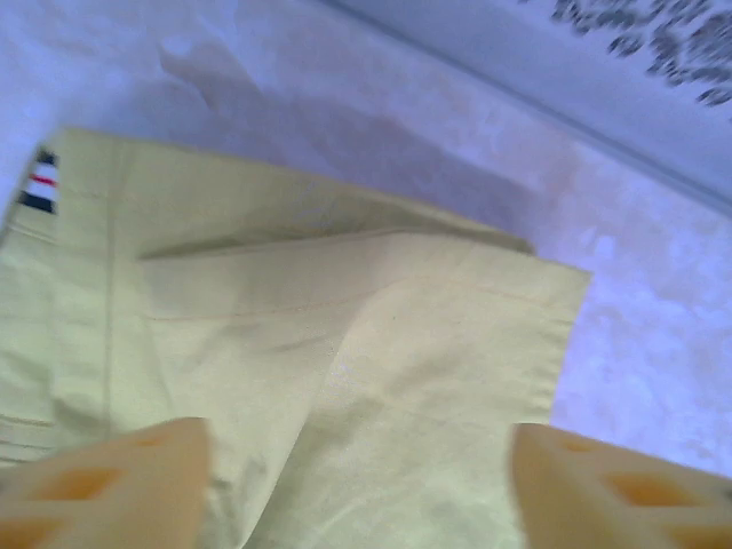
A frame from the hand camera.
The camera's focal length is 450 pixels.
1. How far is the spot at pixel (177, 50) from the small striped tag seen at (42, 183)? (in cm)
8.9 cm
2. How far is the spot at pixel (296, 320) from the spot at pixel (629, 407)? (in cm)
20.5 cm
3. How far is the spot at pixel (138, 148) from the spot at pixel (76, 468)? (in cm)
10.5 cm
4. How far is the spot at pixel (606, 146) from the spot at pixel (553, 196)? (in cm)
5.1 cm
